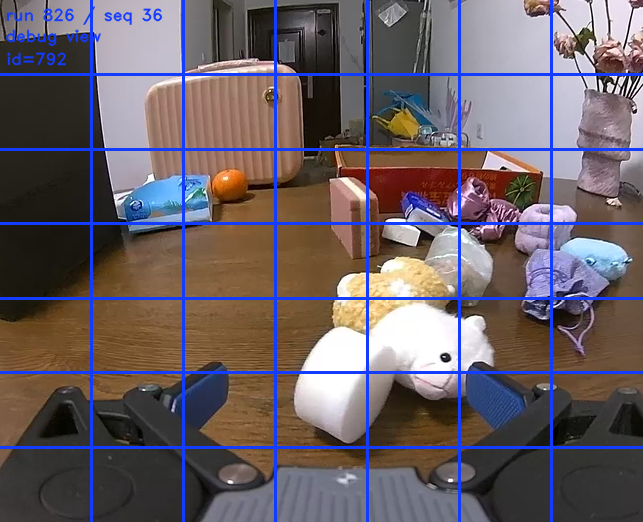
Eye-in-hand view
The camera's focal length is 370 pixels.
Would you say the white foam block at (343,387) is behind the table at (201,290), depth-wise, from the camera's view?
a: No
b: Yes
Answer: a
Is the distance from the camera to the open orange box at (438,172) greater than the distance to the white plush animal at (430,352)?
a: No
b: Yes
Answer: b
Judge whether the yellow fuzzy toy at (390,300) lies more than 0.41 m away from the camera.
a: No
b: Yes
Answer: a
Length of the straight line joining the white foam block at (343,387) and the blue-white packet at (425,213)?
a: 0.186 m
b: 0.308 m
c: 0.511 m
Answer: b
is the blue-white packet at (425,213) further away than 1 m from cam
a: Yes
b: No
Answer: b
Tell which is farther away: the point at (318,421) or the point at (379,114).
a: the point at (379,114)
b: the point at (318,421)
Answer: a
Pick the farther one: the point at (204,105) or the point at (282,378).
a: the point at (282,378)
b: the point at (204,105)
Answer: b
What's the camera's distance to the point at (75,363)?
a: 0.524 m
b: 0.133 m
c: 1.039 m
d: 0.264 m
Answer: d
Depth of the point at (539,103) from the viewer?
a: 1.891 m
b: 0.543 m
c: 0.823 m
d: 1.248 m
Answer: d
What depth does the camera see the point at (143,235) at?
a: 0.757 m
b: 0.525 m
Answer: b
